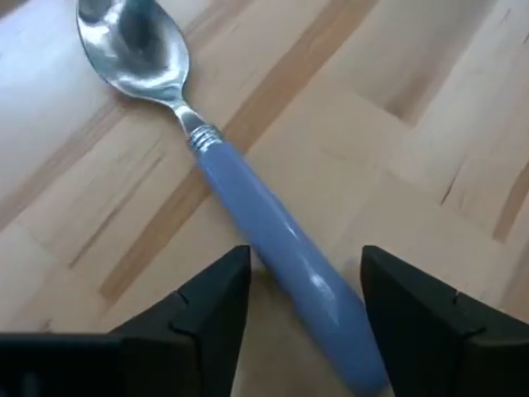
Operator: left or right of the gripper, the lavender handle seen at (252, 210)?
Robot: left
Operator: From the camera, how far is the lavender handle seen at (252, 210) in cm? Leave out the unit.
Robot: 10.9
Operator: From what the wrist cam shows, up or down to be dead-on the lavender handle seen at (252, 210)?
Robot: up
